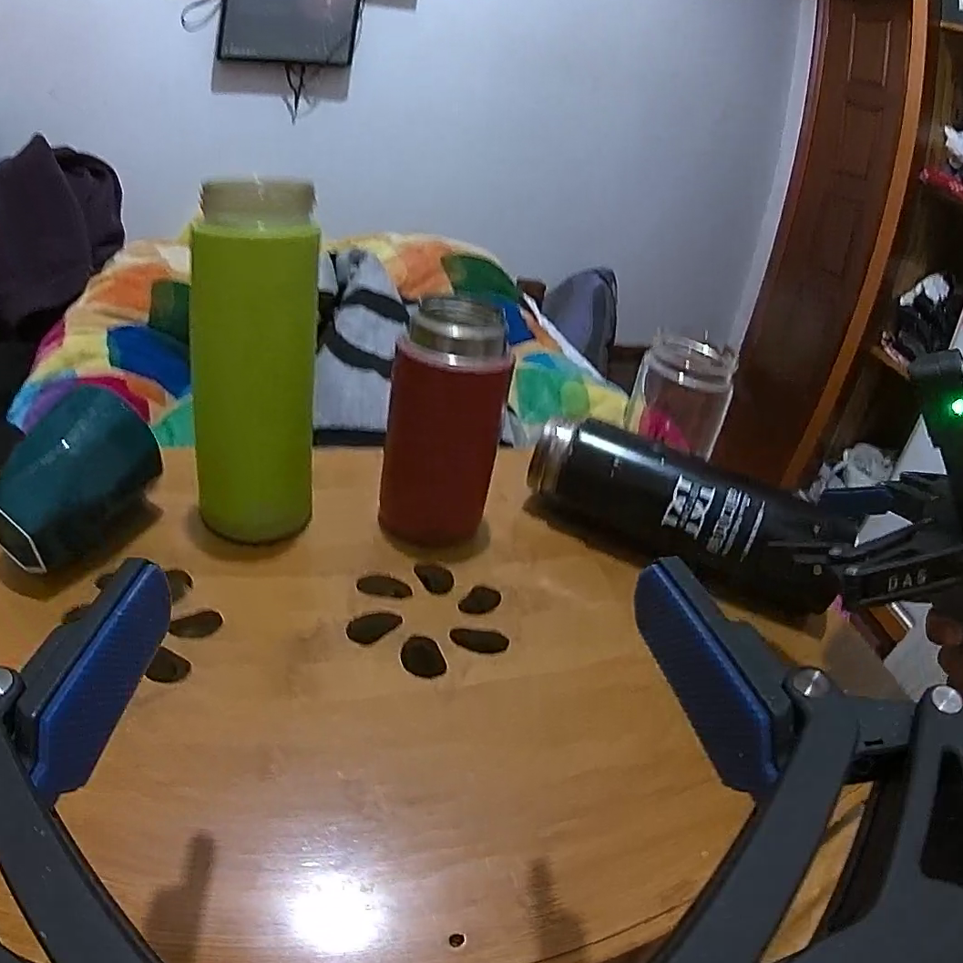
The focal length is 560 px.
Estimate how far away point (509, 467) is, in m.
0.39
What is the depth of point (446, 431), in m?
0.27
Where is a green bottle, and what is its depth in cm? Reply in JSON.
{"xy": [254, 240], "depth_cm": 22.0}
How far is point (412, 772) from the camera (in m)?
0.18
